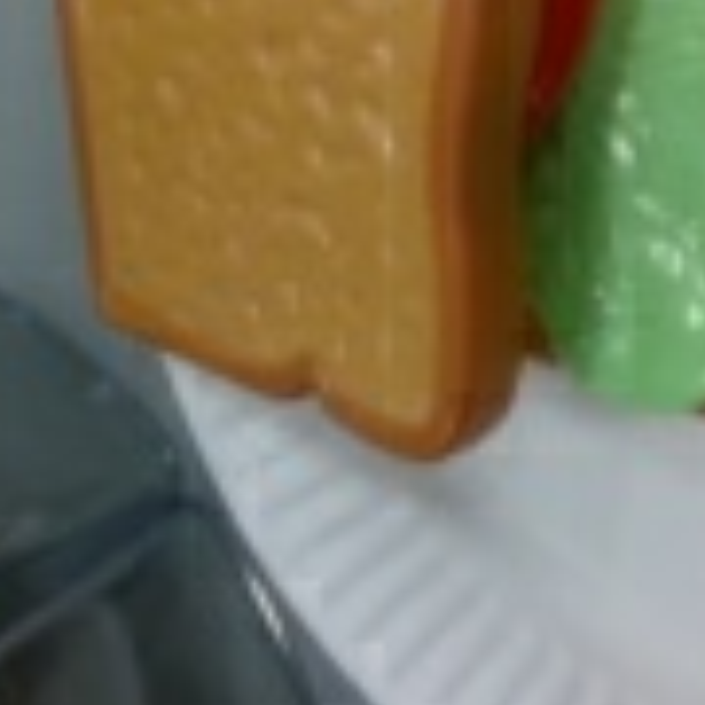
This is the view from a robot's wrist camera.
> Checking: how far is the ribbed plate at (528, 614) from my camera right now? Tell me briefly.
It's roughly 19.7 cm from the lens.
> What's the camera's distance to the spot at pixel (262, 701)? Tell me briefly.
Close to 25.3 cm.
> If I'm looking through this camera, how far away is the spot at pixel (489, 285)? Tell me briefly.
Approximately 14.2 cm.
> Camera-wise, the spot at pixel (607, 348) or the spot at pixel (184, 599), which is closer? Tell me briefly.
The spot at pixel (607, 348) is closest.
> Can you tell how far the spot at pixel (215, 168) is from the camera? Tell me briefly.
It's roughly 16.5 cm from the lens.
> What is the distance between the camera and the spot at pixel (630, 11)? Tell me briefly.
Estimated at 14.2 cm.
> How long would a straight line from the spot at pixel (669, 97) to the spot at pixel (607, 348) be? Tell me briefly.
That's roughly 3.3 cm.
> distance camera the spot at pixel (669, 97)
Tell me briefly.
It's about 14.1 cm away.
